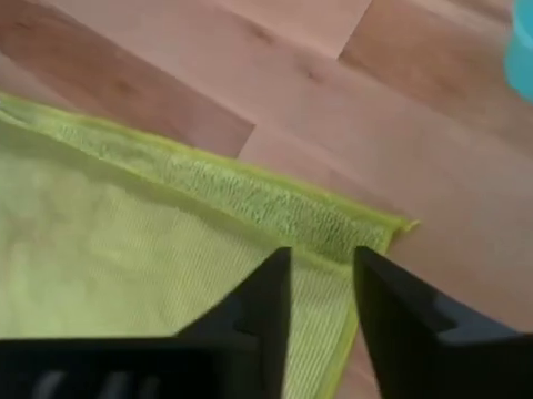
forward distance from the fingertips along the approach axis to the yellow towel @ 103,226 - 8.4 centimeters
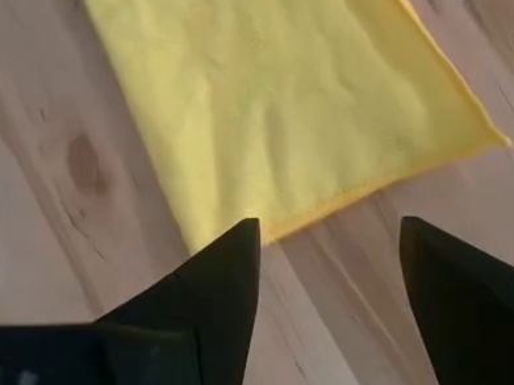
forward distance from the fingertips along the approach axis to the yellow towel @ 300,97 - 10.5 centimeters
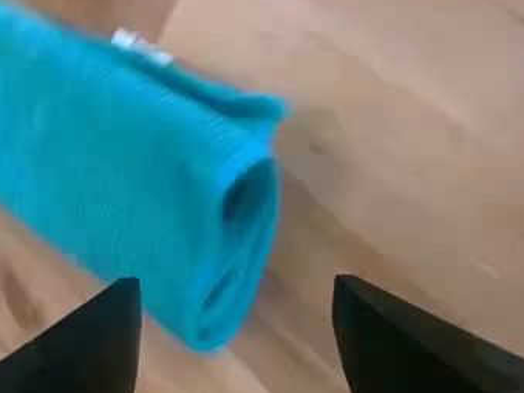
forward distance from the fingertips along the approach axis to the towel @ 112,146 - 5.4 centimeters
